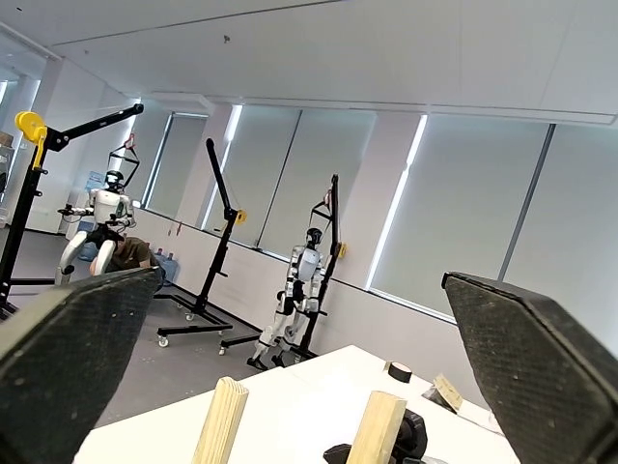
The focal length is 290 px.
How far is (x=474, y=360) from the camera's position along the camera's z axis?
0.083m

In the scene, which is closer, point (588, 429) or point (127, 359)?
point (588, 429)

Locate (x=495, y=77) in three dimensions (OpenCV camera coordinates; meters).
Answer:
(1.294, -1.214, 2.030)

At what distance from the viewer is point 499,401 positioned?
0.072m

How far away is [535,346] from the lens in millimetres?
62

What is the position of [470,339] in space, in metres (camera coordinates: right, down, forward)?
(0.047, 0.025, 0.086)

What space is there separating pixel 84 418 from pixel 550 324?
10.4 cm

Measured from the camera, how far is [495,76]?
79.54 inches

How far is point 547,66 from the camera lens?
1796 mm

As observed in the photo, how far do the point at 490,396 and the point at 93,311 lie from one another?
3.90 inches

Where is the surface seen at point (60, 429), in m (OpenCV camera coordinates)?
(-0.049, 0.035, 0.057)

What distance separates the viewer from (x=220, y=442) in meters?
0.326

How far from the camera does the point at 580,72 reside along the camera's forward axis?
175.7 centimetres

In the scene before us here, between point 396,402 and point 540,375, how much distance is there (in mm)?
282

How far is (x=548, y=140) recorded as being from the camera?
233.3 cm

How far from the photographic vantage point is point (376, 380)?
110.3 centimetres

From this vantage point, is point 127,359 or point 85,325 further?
point 127,359

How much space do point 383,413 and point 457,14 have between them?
2.178 meters

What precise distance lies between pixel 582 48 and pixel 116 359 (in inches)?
97.43

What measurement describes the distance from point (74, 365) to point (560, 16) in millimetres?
2299

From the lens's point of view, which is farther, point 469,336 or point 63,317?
point 469,336
